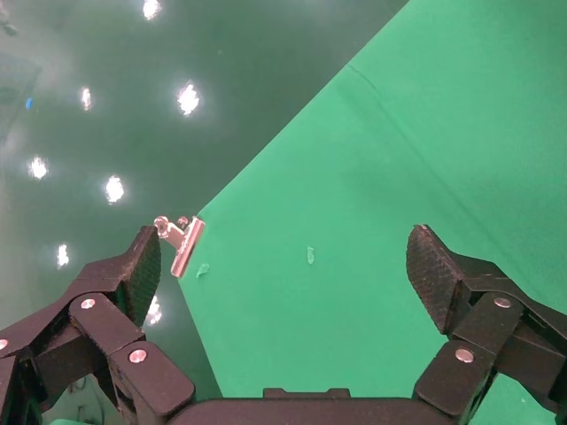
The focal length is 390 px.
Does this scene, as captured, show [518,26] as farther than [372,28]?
No

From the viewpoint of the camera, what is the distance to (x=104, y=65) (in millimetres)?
562

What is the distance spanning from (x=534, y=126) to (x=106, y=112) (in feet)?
1.726

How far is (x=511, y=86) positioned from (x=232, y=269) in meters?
0.286

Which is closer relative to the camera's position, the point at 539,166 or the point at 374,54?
the point at 539,166

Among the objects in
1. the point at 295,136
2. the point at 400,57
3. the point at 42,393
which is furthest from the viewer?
the point at 295,136

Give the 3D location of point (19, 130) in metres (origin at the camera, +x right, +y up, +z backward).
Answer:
(-0.537, 0.167, -0.747)

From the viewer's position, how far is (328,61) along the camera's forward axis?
342 mm

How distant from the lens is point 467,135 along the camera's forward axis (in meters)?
0.278

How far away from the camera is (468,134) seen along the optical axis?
0.277 meters

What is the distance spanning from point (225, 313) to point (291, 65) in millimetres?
260

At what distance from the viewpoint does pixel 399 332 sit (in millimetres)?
301

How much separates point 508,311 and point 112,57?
1.955ft

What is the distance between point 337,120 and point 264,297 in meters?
0.180

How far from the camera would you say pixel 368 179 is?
0.319 m

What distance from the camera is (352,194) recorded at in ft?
1.073

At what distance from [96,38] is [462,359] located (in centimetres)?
66.3

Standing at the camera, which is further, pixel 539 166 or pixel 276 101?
pixel 276 101

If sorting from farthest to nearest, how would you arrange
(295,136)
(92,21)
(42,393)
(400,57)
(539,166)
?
1. (92,21)
2. (295,136)
3. (400,57)
4. (539,166)
5. (42,393)

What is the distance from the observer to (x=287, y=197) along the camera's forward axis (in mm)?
365

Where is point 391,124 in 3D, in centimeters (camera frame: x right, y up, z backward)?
(8.4, 6.9, -30.9)

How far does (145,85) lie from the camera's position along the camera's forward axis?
0.500 m

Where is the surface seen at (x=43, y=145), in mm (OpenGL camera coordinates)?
(-441, 123, -681)
